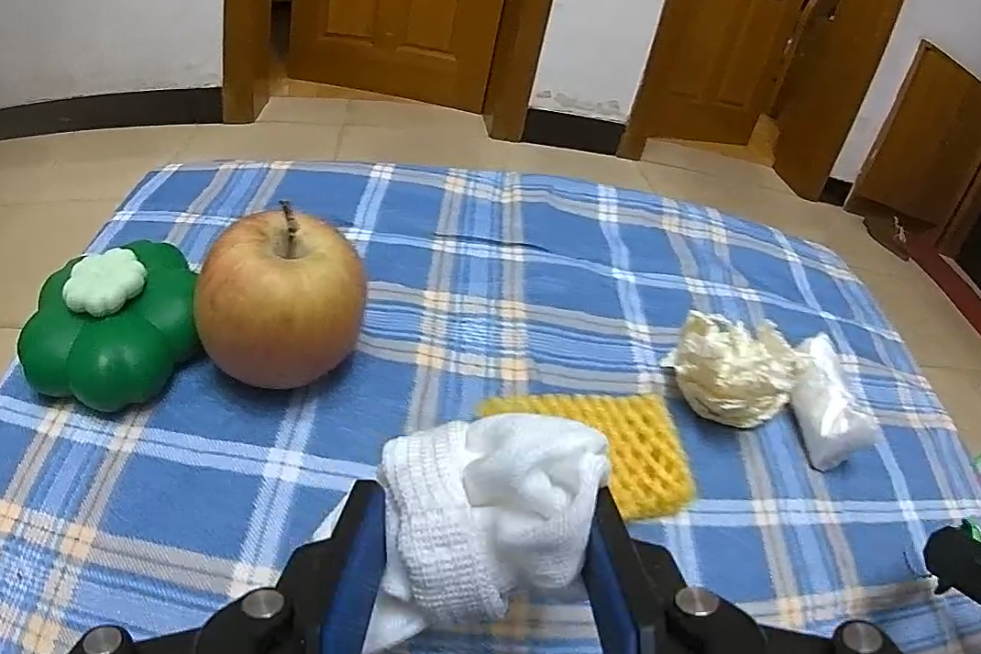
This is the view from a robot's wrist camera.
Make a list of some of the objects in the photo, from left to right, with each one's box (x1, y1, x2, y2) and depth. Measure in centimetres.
1. green flower-shaped container: [17, 240, 200, 413], 18.4 cm
2. apple: [193, 201, 367, 389], 18.3 cm
3. yellow sponge: [477, 394, 696, 520], 20.5 cm
4. crumpled cream paper: [660, 311, 800, 427], 22.4 cm
5. white plastic packet: [791, 335, 881, 471], 23.3 cm

